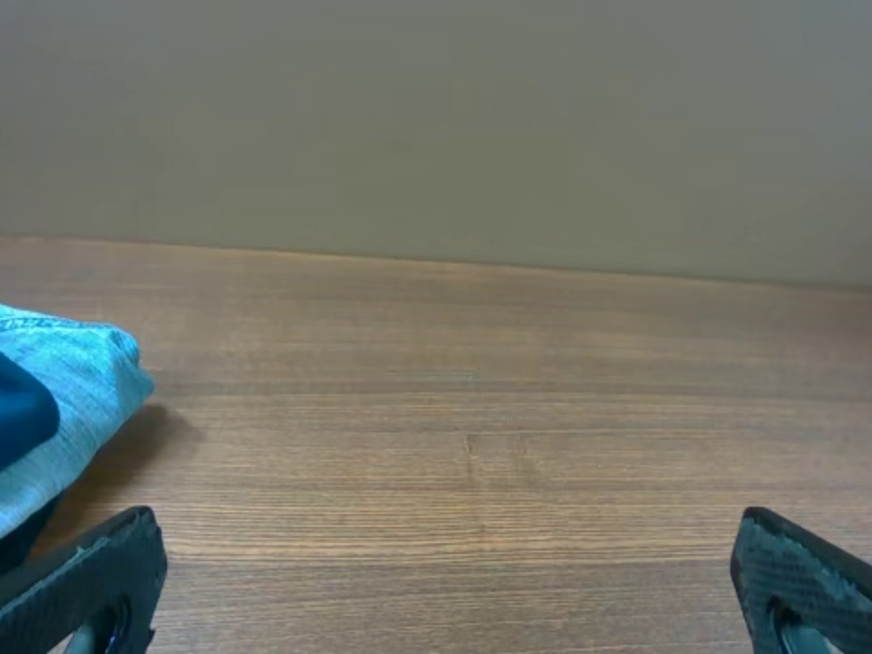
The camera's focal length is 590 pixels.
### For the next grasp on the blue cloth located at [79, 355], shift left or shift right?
left

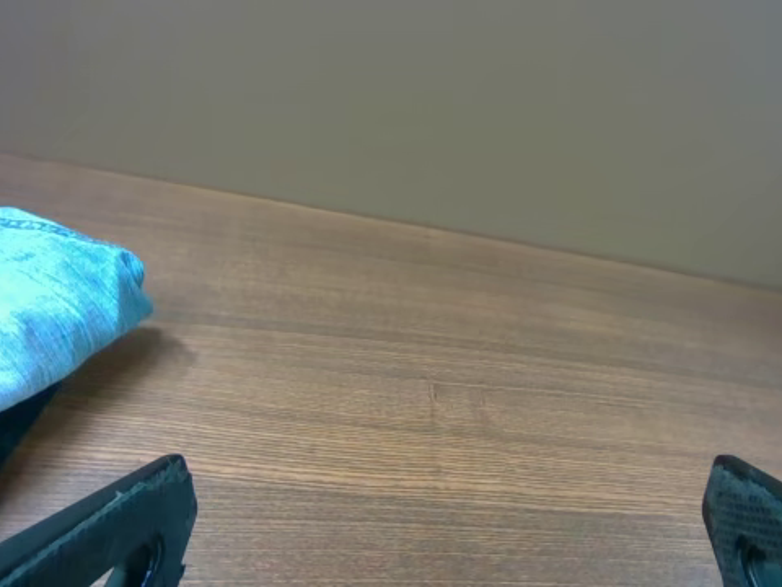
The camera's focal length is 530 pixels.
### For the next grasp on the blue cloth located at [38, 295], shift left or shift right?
left

